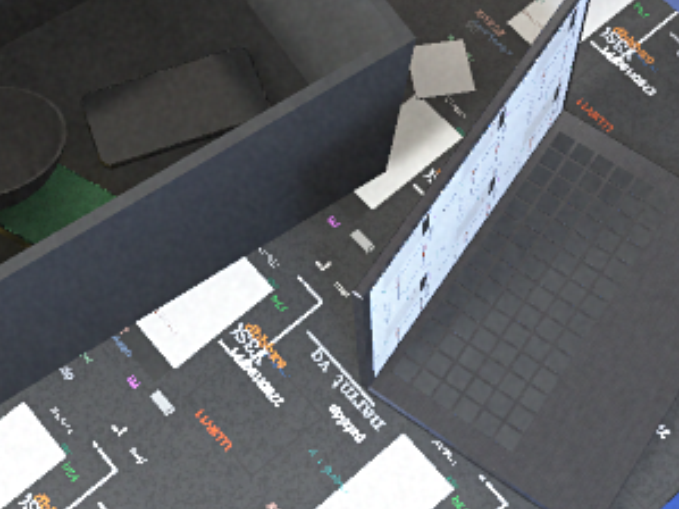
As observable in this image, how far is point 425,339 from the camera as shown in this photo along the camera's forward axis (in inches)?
38.36

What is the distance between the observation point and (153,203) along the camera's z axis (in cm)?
79.9

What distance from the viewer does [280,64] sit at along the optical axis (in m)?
1.068

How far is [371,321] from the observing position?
845 mm

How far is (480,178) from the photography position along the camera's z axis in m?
0.908

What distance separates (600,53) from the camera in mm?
1094

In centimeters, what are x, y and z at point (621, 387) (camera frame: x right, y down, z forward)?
(22.3, 10.6, 97.1)

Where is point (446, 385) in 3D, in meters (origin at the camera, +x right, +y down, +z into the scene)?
(0.084, 0.104, 0.962)

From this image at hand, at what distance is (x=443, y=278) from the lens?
986mm

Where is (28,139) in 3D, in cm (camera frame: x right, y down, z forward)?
(-26.1, -9.6, 98.3)

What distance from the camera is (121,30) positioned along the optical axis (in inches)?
42.21

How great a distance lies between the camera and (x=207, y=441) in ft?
3.105
